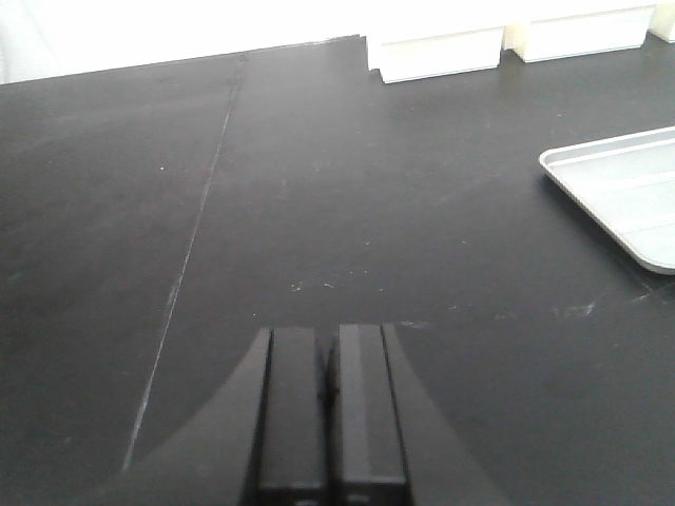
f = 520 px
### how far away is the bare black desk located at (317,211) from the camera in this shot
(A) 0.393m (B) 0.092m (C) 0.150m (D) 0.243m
A

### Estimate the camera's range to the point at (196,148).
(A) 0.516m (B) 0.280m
A

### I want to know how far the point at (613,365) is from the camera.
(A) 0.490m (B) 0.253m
B

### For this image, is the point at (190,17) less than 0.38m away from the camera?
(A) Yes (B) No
B

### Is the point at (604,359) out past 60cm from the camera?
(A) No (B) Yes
A

